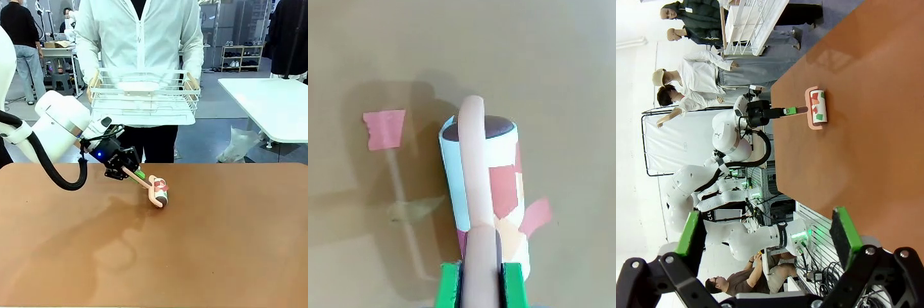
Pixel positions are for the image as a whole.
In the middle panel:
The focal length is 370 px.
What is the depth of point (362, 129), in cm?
17.7
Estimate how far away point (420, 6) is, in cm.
18.5
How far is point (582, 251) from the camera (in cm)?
37.1
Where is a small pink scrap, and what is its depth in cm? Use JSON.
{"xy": [383, 126], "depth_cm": 18.5}
